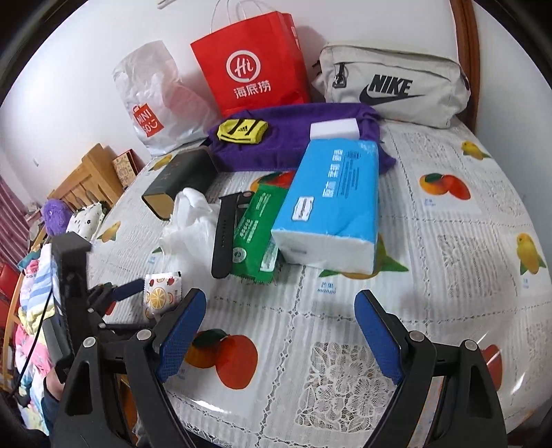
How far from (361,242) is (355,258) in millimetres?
24

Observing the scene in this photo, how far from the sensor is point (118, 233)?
35.5 centimetres

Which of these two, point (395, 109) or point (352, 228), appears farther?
point (395, 109)

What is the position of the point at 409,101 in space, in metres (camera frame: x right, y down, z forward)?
(0.260, -0.269, 0.307)

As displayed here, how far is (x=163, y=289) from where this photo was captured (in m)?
0.206

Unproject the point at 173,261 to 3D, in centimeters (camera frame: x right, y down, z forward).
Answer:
(-13.7, 3.4, 24.6)

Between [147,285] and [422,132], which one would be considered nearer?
[147,285]

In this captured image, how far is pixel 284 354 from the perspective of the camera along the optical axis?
0.529ft

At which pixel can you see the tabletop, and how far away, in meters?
(449, 241), 0.179 meters

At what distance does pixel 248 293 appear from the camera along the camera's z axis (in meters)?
0.206

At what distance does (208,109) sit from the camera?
0.480m

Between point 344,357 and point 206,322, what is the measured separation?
0.138 meters

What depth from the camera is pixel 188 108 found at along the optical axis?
438 mm

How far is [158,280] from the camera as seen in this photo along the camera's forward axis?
21.3 centimetres

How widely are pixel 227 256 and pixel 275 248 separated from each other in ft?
0.151

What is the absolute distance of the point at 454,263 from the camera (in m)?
0.163

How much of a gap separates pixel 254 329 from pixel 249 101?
49.6cm

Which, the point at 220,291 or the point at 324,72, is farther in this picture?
the point at 324,72
